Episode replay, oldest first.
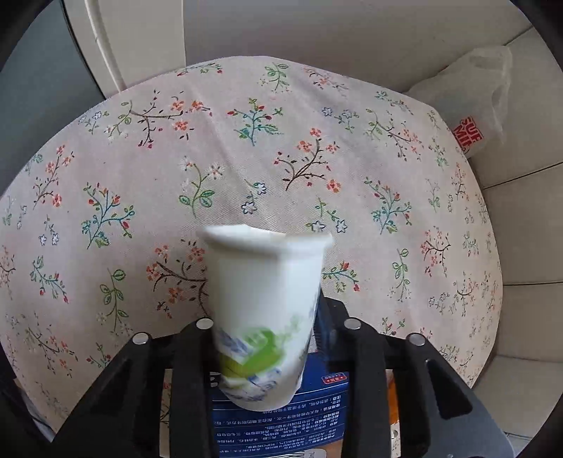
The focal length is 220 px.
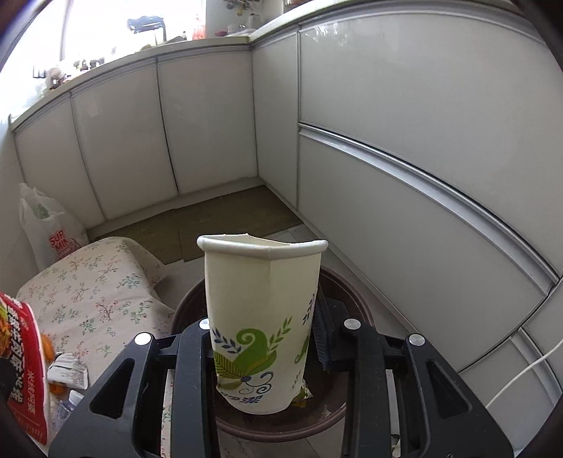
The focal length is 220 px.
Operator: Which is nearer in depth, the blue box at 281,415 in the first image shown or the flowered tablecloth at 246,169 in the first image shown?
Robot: The nearer one is the blue box.
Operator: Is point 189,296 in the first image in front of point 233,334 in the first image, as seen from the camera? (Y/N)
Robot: N
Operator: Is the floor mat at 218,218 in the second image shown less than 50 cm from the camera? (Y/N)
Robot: N
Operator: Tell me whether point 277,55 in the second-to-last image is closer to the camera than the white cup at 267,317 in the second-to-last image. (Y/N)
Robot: N
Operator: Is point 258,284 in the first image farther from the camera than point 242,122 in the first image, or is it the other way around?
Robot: Farther: point 242,122 in the first image
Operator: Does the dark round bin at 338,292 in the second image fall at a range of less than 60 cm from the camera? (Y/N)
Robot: Y
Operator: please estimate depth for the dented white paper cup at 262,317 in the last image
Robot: Close to 6.4 cm.
